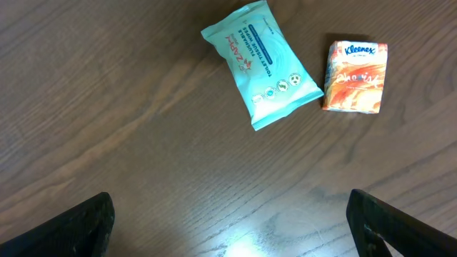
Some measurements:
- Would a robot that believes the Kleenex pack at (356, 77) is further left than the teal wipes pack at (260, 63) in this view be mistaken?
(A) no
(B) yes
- (B)
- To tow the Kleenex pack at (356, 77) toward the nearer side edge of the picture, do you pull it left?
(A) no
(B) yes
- (A)
